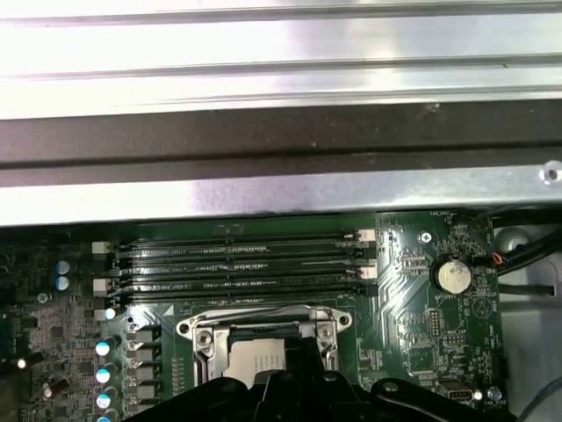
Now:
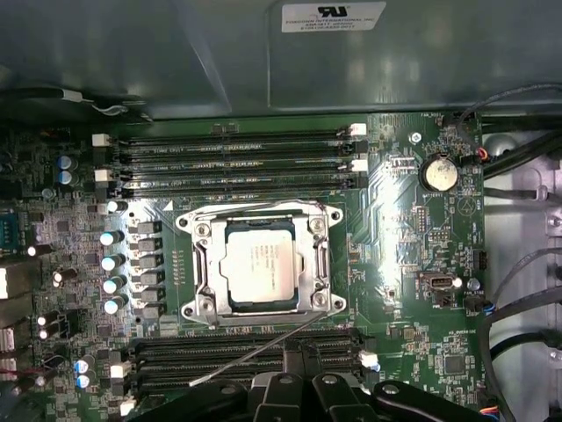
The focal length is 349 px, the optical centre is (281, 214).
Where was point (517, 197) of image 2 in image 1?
[534, 293]
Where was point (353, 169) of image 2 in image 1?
[362, 276]
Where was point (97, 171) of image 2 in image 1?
[95, 280]
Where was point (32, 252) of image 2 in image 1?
[22, 365]
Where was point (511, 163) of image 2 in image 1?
[525, 259]
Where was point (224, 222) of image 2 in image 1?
[227, 330]
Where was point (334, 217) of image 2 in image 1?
[342, 322]
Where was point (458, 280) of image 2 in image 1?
[478, 393]
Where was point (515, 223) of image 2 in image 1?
[533, 321]
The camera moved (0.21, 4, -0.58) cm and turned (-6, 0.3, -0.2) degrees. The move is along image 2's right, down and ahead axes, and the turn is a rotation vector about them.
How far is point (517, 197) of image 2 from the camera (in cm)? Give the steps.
In image 1: (534, 293)
Lens distortion: small
Corrected for the turn = (534, 293) rotated by (6, -0.3, 0.2) degrees = (527, 256)
Parallax in y = 256 − 197 = 59 px
Pixels from centre = 256 − 214 = 42 px
Depth = (focal length × move down − pixels from centre × move ahead) ÷ parallax = (349 × 4 − 42 × (-0.58)) ÷ 59 = (1396 − (-24.36)) ÷ 59 = 1420.36 ÷ 59 = 24.1 cm
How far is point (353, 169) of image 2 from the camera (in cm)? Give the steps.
In image 1: (362, 276)
Lens distortion: small
Corrected for the turn = (362, 276) rotated by (6, -0.3, 0.2) degrees = (359, 239)
Parallax in y = 239 − 169 = 70 px
Pixels from centre = 239 − 214 = 25 px
Depth = (focal length × move down − pixels from centre × move ahead) ÷ parallax = (349 × 4 − 25 × (-0.58)) ÷ 70 = (1396 − (-14.5)) ÷ 70 = 1410.5 ÷ 70 = 20.1 cm
